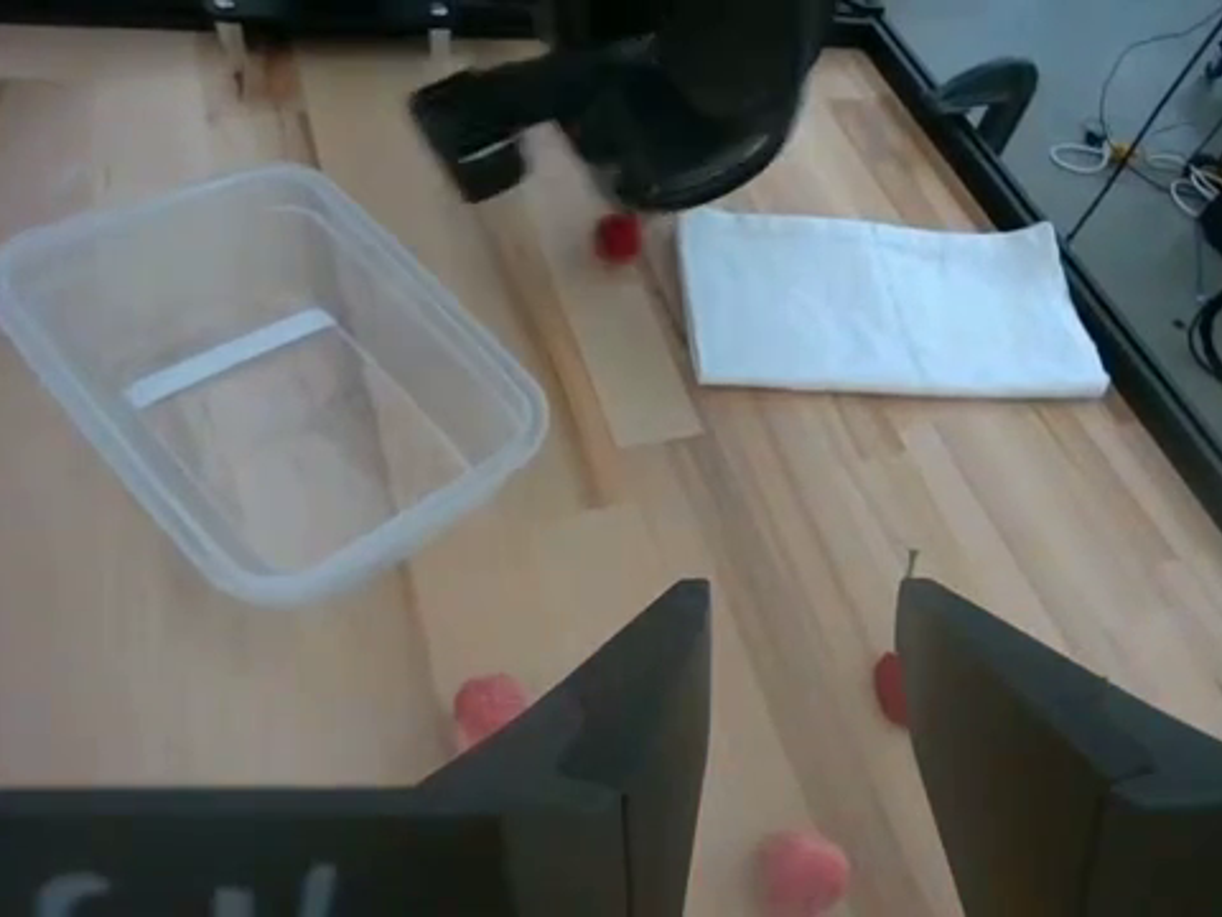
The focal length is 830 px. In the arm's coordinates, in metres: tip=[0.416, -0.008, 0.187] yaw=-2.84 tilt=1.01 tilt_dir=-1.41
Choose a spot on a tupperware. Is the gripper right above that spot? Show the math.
Tupperware: pixel (263, 383)
Going straight down, the gripper lands at: (636, 875)
Offset right in the image: about -0.166 m
Offset up in the image: about 0.171 m
Image right, in the arm's axes = (cos(yaw), sin(yaw)) = (cos(-2.84), sin(-2.84)) = (-0.955, -0.297)
Image up, in the arm's axes = (-sin(yaw), cos(yaw)) = (0.297, -0.955)
Move = offset right * image right + offset up * image up = -0.166 * (-0.955, -0.297) + 0.171 * (0.297, -0.955) = (0.209, -0.114) m
Goal = tip + move = (0.416, -0.008) + (0.209, -0.114) = (0.625, -0.122) m
Distance to move = sqrt(0.209^2 + (-0.114)^2) = 0.238 m
Lined up (within 0.02 m)? 0.238 >= 0.02, so no
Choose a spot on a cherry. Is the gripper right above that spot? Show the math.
Cherry: pixel (619, 235)
Going straight down, the gripper lands at: (636, 875)
Offset right in the image: about -0.033 m
Offset up in the image: about 0.295 m
Image right, in the arm's axes = (cos(yaw), sin(yaw)) = (cos(-2.84), sin(-2.84)) = (-0.955, -0.297)
Image up, in the arm's axes = (-sin(yaw), cos(yaw)) = (0.297, -0.955)
Move = offset right * image right + offset up * image up = -0.033 * (-0.955, -0.297) + 0.295 * (0.297, -0.955) = (0.119, -0.272) m
Goal = tip + move = (0.416, -0.008) + (0.119, -0.272) = (0.535, -0.280) m
Distance to move = sqrt(0.119^2 + (-0.272)^2) = 0.297 m
Lined up (within 0.02 m)? 0.297 >= 0.02, so no
